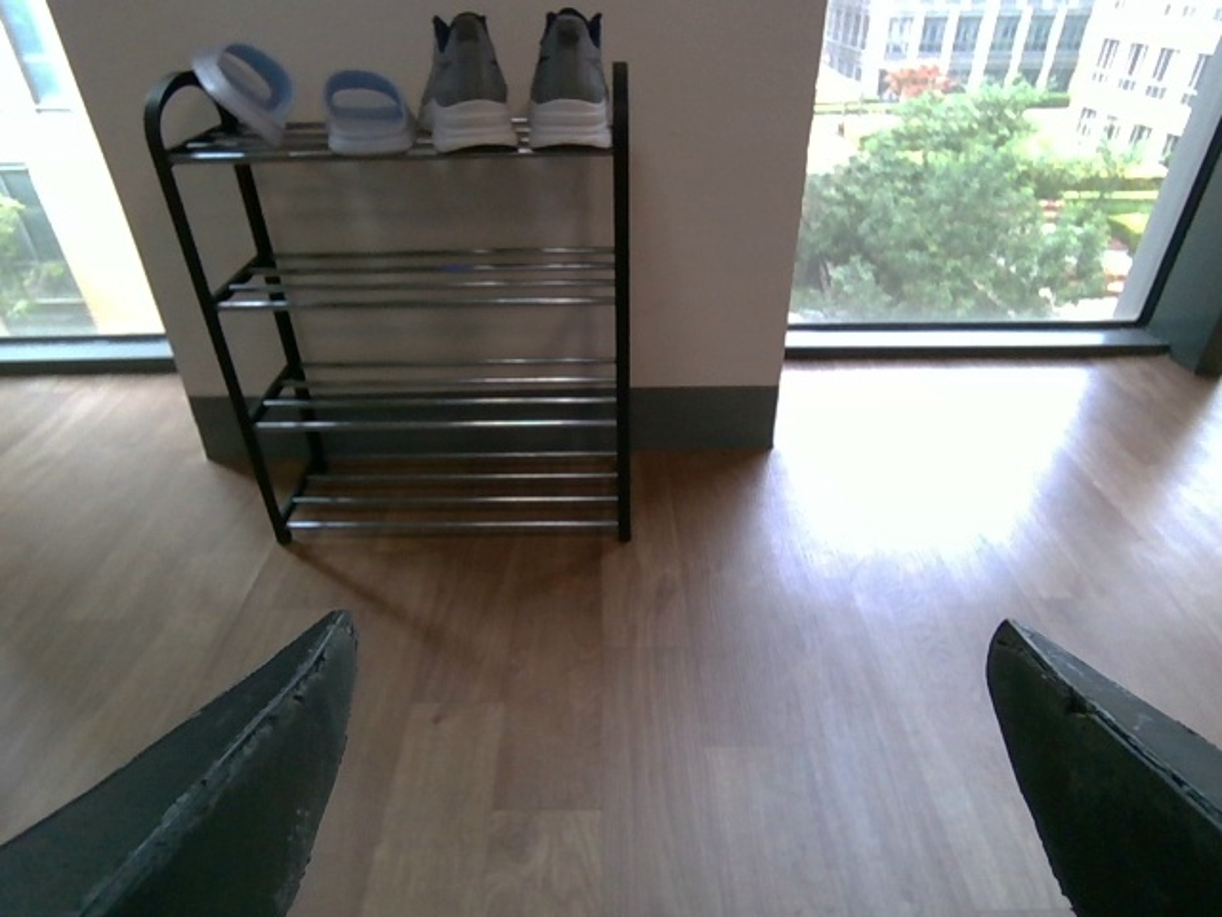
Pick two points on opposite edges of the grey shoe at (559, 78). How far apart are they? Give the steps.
Actual size: about 7.6 cm
Opposite edges: (535, 78), (604, 78)
Size in pixels = 604 - 535 = 69 px
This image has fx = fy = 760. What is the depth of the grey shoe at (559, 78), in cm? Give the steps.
Distance = focal length * actual size / size in pixels = 760 * 7.6 / 69 = 83.7 cm
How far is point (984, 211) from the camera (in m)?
1.488
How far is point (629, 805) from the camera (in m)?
0.775
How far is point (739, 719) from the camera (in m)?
0.859
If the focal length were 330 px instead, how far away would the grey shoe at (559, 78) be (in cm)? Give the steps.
Distance = focal length * actual size / size in pixels = 330 * 7.6 / 69 = 36.3 cm
